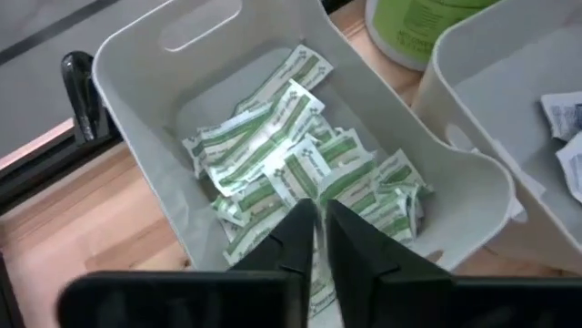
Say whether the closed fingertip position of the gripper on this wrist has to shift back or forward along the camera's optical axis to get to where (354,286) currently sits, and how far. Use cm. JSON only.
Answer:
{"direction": "back", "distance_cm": 3.8}

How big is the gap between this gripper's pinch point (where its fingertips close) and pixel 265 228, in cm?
5.8

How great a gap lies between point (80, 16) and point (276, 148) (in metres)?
1.698

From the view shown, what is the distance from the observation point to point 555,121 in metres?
0.206

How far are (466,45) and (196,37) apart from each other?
0.167 m

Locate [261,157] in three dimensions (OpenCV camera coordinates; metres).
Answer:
(-0.020, -0.006, 0.188)

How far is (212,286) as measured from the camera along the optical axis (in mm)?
34

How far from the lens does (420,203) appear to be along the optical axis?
0.183 meters

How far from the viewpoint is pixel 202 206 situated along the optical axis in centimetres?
17.8

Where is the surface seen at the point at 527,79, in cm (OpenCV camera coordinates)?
(17.8, -6.6, 22.1)

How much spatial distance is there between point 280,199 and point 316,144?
4.0cm

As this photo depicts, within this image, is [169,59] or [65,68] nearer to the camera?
[169,59]

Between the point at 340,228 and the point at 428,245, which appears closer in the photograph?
the point at 340,228

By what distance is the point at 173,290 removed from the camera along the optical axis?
0.034 metres

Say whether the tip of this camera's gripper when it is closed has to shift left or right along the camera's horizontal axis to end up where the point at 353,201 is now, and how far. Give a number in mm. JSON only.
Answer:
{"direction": "right", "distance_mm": 24}

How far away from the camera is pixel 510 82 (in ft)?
0.725

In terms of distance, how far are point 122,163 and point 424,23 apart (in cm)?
23.7

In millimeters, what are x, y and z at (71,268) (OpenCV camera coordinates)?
(-159, 73, 209)

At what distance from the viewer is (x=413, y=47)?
0.209m

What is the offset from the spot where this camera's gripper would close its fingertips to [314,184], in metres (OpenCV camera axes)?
(0.002, -0.009, 0.057)

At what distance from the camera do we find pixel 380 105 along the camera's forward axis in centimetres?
18.4

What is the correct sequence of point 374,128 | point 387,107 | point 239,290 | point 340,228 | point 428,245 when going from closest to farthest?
point 239,290 → point 340,228 → point 428,245 → point 387,107 → point 374,128

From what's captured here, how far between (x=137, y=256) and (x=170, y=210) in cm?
9.9

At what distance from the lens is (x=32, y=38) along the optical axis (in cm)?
136.0

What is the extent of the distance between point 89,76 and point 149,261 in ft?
0.480

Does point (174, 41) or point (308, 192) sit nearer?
point (308, 192)

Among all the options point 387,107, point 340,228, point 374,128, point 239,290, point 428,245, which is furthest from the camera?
point 374,128
